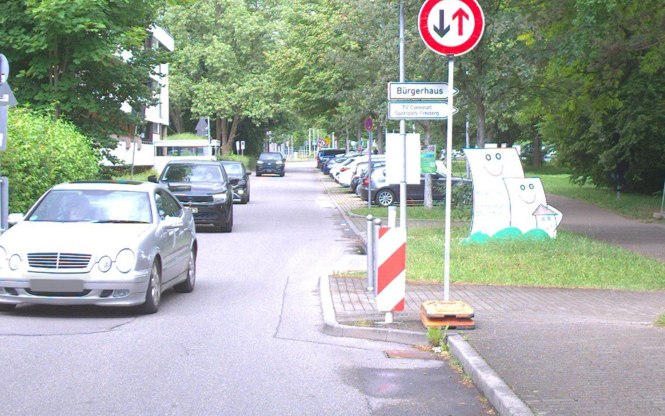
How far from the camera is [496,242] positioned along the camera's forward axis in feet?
88.1

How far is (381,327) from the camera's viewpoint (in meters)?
13.4

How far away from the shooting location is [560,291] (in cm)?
1942

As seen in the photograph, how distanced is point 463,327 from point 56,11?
22.6m

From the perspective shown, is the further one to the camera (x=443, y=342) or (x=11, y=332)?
(x=11, y=332)

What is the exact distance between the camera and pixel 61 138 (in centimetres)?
3060

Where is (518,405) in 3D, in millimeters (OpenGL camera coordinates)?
(1130, -1192, -9227)

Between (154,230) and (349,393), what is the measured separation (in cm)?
649

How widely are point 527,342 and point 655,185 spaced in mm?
47883

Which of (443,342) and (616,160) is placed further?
(616,160)

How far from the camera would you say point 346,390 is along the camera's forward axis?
10.6m

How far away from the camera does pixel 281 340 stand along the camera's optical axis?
13546 millimetres

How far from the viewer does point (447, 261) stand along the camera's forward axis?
73.0 feet

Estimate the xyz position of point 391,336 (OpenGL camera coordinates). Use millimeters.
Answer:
(515, -1119, -13291)

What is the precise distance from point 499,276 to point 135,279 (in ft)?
22.4

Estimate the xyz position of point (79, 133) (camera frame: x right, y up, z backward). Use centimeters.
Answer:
(-554, 163, -3324)

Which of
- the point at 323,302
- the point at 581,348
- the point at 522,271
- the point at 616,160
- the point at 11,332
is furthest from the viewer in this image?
the point at 616,160

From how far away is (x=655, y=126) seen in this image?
166 feet

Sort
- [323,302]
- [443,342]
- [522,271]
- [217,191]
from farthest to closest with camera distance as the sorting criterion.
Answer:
[217,191] > [522,271] > [323,302] > [443,342]

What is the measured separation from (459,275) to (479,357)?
914 cm

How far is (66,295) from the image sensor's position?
50.6ft

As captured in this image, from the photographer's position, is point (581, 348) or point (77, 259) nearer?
point (581, 348)

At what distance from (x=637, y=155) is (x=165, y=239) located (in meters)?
36.9
